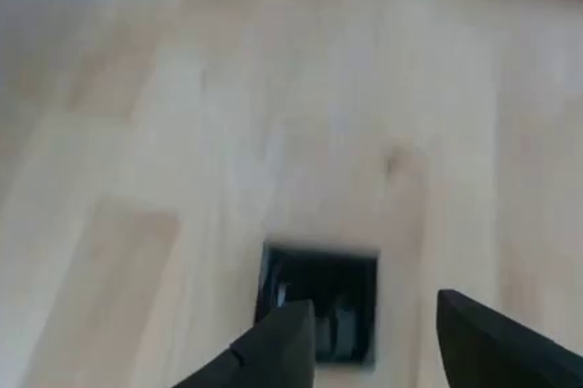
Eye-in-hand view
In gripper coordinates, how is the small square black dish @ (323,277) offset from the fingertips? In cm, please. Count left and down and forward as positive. (+1.5, +4.4, +10.7)
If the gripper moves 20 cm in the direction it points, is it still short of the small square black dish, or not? No.
